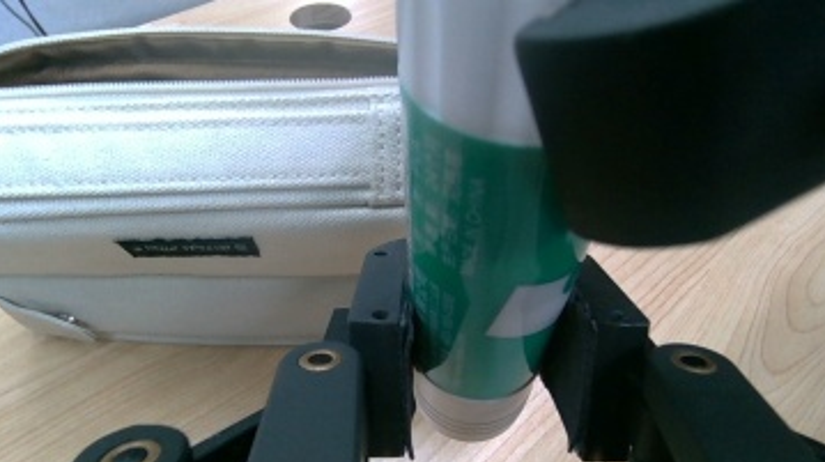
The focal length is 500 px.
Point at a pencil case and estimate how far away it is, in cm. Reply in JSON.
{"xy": [173, 194], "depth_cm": 13.1}
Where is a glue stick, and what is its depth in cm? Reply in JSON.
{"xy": [497, 253], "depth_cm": 6.2}
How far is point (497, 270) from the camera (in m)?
0.064
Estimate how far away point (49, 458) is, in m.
0.182
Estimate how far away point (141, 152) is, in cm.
12.9
